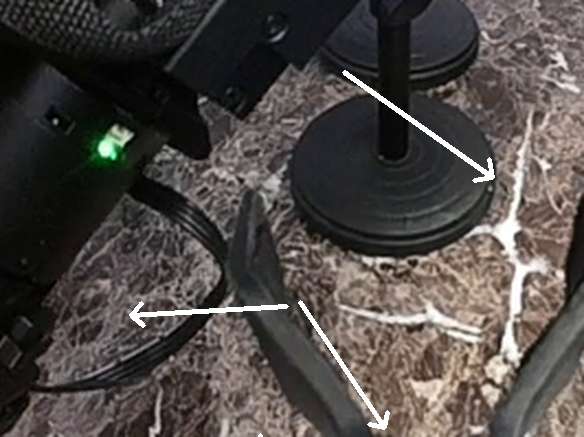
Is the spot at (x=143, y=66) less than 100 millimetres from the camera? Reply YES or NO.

NO

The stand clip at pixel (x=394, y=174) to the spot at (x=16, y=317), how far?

253 millimetres

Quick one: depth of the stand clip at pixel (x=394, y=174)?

398 millimetres

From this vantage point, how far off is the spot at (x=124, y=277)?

392 millimetres

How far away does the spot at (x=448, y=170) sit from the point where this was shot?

397 millimetres

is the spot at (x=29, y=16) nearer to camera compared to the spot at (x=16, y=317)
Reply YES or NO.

YES

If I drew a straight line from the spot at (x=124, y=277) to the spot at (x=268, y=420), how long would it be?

114 millimetres

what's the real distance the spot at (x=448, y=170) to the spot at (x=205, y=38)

274 millimetres

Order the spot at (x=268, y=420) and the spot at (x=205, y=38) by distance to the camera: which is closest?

the spot at (x=205, y=38)

